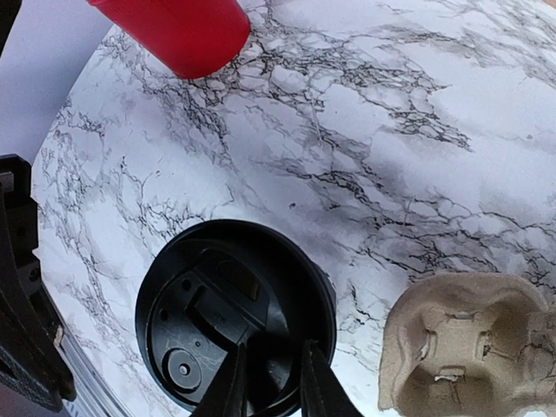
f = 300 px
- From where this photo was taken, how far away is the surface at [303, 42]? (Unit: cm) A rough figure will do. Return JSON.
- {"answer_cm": 25}
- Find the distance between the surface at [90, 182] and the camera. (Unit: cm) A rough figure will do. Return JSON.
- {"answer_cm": 33}
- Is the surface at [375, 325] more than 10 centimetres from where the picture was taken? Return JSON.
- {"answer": true}
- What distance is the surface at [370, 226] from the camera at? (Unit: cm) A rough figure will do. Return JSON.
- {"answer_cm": 20}
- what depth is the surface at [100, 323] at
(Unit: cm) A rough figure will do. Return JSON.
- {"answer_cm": 28}
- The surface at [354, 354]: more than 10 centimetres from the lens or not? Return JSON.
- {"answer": true}
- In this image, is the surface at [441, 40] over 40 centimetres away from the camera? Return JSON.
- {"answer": false}
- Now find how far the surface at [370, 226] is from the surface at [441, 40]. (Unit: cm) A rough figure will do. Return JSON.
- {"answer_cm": 18}
